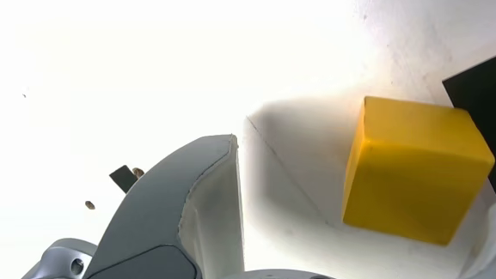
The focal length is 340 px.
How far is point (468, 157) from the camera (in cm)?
10.5
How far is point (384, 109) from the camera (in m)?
0.13
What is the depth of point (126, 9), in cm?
15.9
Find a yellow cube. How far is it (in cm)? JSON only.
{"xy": [413, 171], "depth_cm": 11.3}
